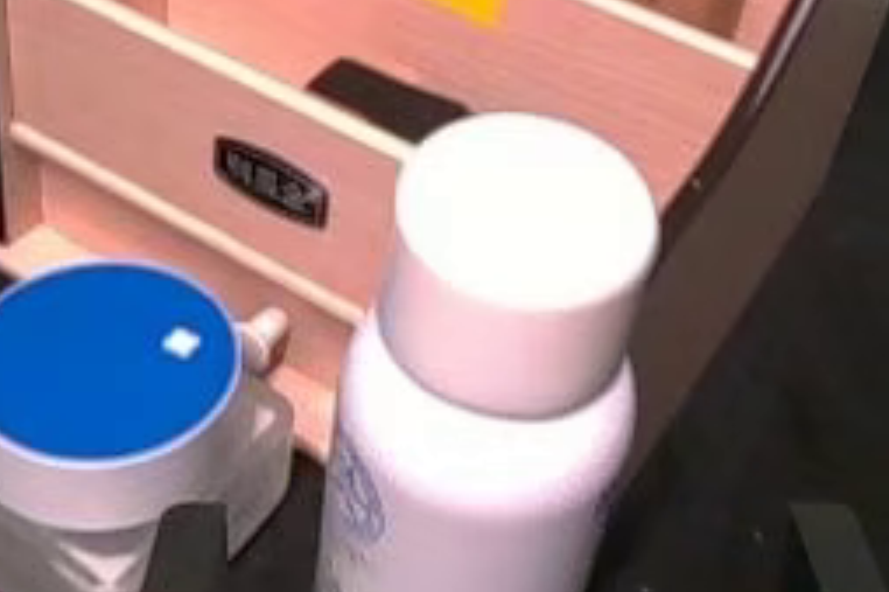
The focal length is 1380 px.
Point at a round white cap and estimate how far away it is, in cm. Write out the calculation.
Pixel: (526, 218)
Edge pixels: (495, 413), (543, 115)
Span in the image = √((543 - 495)² + (413 - 115)²) = 302 px
Real span ≈ 4.0 cm
Depth = focal length · real span / span in the image = 1380 · 4.0 / 302 = 18.3 cm
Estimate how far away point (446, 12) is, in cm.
32.1
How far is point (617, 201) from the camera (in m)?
0.179
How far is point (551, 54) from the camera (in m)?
0.311
